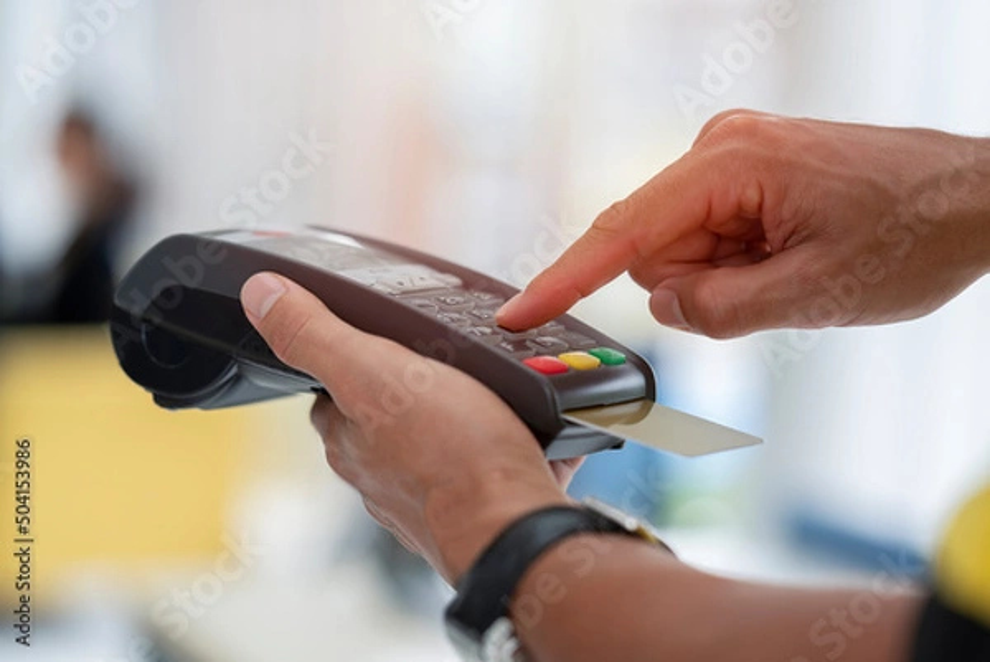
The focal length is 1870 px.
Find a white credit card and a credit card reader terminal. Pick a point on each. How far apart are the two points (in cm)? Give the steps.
White credit card: pixel (662, 428), depth ≈ 55.9 cm
Credit card reader terminal: pixel (373, 297), depth ≈ 60.1 cm
Difference in the image plane ≈ 9.8 cm
Depth difference = 60.1 − 55.9 = 4.2 cm
Straight-line distance = √(difference in the image plane² + depth difference²) = √(9.8² + 4.2²) = 10.7 cm
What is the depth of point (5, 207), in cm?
75.2
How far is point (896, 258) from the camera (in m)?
0.657
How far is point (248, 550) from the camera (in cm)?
85.5
